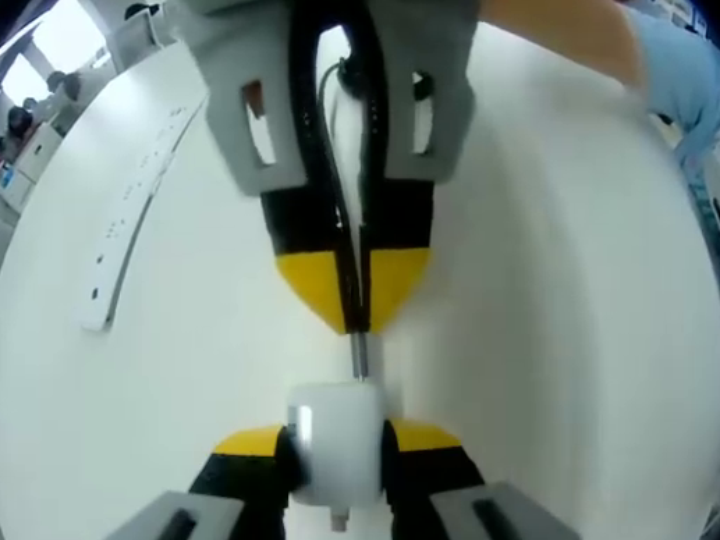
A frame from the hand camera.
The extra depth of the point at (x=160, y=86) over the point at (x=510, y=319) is 0.212 meters.
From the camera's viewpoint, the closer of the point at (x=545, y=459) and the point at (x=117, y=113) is the point at (x=545, y=459).
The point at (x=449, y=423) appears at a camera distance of 0.117 meters.
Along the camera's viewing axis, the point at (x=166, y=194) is 0.207 meters out.
